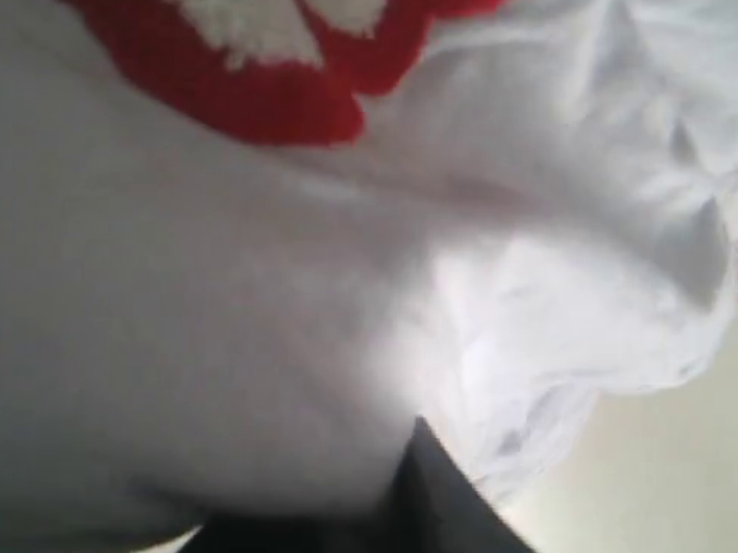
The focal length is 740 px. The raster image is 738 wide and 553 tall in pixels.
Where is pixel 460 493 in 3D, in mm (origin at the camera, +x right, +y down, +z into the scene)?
(11, 26, 92)

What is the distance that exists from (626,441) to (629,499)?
0.135ft

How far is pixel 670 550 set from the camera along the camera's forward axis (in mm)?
429

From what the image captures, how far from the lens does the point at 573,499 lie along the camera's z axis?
347 millimetres

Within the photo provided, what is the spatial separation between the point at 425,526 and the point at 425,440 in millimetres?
23

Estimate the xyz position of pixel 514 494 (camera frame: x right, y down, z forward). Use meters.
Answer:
(0.060, 0.091, 0.314)

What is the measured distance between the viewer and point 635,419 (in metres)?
0.351

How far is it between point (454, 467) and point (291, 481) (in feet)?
0.071

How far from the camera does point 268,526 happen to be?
84mm

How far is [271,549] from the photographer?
0.079 meters

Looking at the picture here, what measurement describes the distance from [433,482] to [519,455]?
214 mm

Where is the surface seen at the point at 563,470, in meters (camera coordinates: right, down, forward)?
(0.085, 0.085, 0.332)

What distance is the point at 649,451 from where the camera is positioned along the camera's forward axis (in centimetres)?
37.1

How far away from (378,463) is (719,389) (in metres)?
0.334

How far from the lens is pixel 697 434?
393 mm

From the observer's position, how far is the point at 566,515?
35.0 cm

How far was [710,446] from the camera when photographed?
1.333ft
